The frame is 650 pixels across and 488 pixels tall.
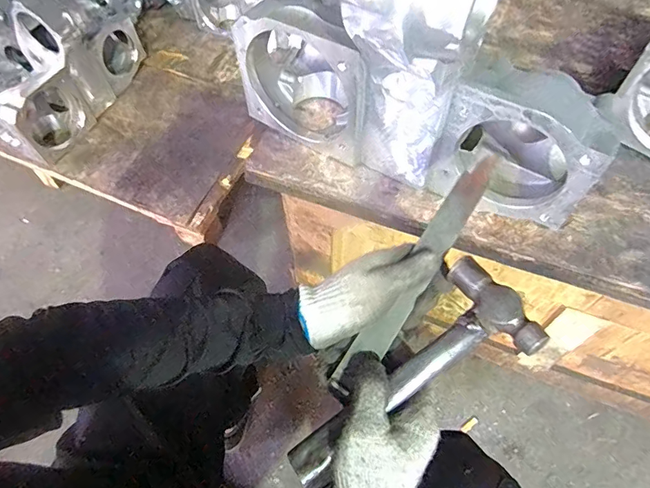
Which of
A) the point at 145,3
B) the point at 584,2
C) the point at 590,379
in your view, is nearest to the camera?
the point at 584,2

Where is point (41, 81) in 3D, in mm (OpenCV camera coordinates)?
(-757, -433, 1161)

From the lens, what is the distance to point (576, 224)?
56.8 cm

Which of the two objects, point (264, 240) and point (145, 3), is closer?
point (264, 240)

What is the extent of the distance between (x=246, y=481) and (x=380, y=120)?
769 mm

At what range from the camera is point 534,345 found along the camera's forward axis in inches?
12.67

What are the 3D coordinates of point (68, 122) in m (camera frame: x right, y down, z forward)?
(-0.756, -0.359, 1.277)

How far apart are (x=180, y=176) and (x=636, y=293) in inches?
41.60

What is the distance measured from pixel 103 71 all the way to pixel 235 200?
0.540 metres

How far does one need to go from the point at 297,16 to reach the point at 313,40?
32 mm

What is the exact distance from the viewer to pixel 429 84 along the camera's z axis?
468 millimetres

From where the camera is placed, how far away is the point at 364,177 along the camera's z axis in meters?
0.625

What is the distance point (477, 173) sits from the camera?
0.417 m

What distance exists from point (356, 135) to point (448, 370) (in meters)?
0.647

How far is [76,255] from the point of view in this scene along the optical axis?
1224 mm

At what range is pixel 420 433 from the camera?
0.326m

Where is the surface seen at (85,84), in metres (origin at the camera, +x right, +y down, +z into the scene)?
(-0.692, -0.460, 1.253)

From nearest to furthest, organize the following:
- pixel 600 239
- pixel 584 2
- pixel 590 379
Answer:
pixel 600 239, pixel 584 2, pixel 590 379

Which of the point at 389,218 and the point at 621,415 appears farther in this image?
the point at 621,415

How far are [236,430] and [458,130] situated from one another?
0.770m

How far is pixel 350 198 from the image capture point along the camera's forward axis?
61.0 centimetres

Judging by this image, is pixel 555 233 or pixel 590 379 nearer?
pixel 555 233

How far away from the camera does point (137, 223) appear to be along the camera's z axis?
1.238 m
